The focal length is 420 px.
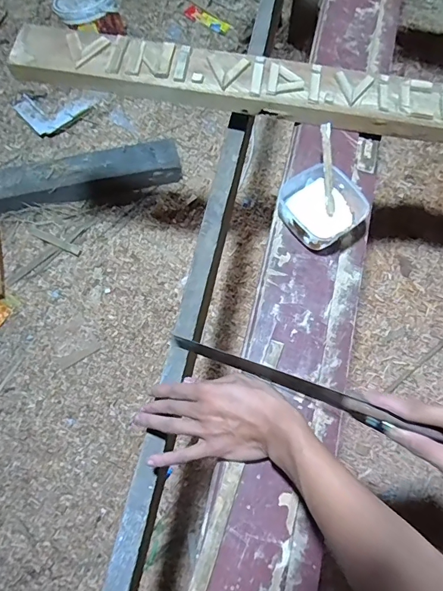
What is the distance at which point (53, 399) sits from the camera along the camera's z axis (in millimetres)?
1045

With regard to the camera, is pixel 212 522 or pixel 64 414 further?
pixel 64 414

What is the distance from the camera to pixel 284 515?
0.42m

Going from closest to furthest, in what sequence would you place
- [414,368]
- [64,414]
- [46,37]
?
[46,37], [414,368], [64,414]

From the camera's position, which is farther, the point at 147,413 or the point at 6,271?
the point at 6,271

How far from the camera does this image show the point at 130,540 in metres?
0.45

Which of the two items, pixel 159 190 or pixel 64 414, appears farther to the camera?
pixel 159 190

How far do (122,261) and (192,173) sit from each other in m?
0.36

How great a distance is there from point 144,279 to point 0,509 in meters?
0.64

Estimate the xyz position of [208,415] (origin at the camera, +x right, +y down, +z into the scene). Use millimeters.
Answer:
(-13, 125, 428)

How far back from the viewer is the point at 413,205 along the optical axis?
1.01 m

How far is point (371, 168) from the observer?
0.59m

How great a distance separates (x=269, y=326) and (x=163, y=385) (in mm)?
141

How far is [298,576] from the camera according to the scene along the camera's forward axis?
1.351ft

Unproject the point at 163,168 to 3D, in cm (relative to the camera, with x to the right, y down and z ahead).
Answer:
(-16.5, -36.0, 120.8)

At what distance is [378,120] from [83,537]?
1.01m

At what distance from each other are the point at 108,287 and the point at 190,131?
0.59m

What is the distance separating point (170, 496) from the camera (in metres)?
0.93

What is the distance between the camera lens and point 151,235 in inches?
46.53

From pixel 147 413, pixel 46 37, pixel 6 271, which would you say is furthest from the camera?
pixel 6 271

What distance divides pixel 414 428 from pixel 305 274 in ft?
0.71

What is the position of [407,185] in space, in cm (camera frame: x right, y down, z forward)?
(47.1, -27.6, 105.2)

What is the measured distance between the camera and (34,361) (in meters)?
1.09
